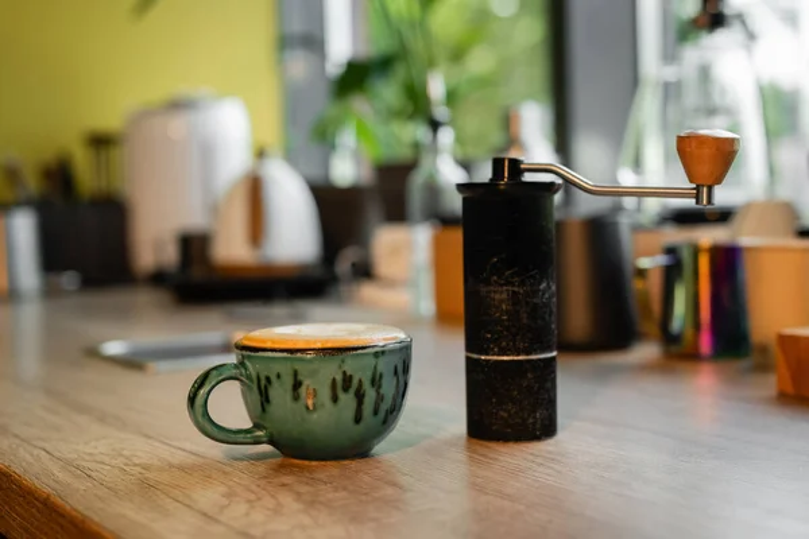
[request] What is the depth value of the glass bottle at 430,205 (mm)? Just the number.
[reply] 2066
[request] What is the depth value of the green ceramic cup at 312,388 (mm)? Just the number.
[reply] 976
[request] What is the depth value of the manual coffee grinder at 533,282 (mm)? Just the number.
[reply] 1022
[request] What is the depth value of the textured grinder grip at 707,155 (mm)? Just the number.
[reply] 956
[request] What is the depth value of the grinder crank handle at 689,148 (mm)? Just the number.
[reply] 958
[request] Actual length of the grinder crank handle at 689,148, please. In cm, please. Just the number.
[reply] 13.2
